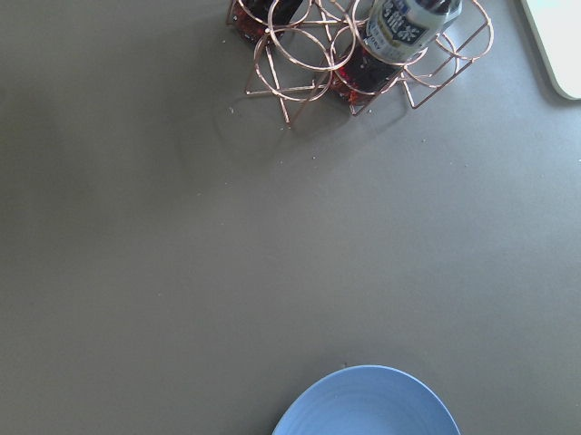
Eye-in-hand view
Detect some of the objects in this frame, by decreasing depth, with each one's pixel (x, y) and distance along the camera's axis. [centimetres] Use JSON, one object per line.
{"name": "white tray", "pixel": [556, 24], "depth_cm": 66.8}
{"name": "copper wire rack", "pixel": [335, 28], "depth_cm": 53.8}
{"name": "glass sauce bottle", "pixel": [250, 29], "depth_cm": 48.1}
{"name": "blue plate", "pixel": [365, 400], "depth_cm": 43.3}
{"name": "glass sauce bottle", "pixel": [395, 31], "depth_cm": 41.2}

